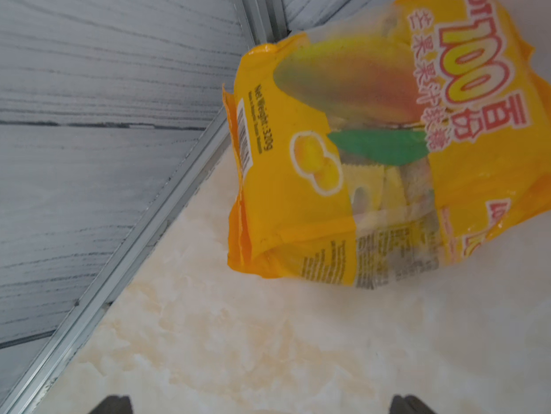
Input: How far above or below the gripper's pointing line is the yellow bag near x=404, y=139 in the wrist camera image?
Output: Up by 6.1 cm.
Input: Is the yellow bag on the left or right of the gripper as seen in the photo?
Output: Right.
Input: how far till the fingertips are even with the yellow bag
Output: 9.3 cm.
